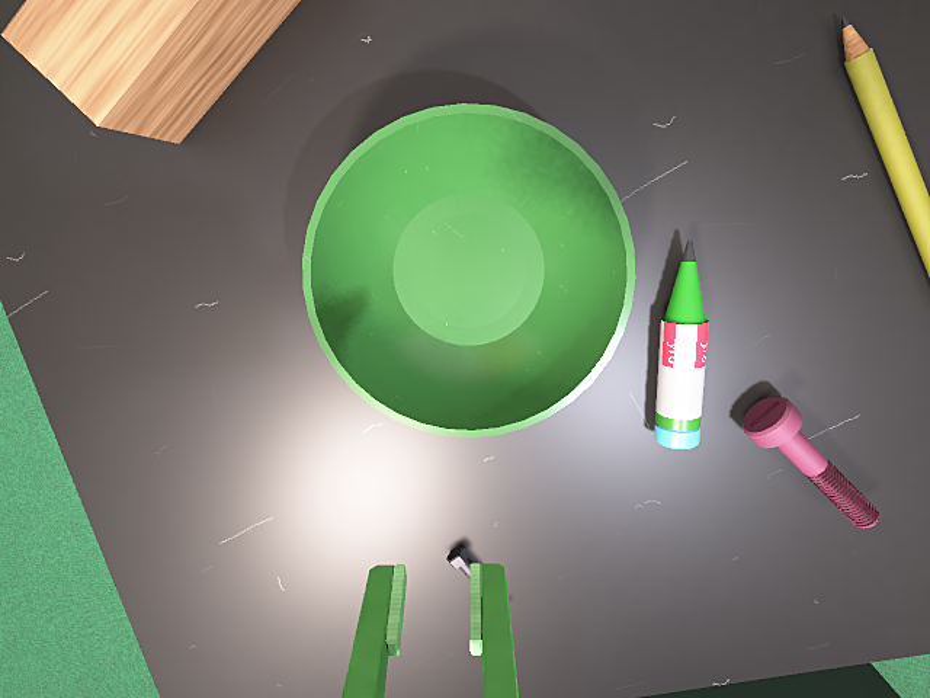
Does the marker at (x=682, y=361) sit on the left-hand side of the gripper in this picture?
Nope.
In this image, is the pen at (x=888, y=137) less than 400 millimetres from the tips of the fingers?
Yep.
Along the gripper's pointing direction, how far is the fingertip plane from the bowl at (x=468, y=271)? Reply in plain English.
The fingertips would come level with the bowl after a forward move of 137 millimetres.
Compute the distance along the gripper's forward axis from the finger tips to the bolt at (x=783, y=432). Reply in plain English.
The fingertips would come level with the bolt at (x=783, y=432) after a forward move of 96 millimetres.
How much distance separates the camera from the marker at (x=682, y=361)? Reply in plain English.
The marker at (x=682, y=361) is at a depth of 232 millimetres.
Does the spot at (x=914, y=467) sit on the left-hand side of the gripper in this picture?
Nope.
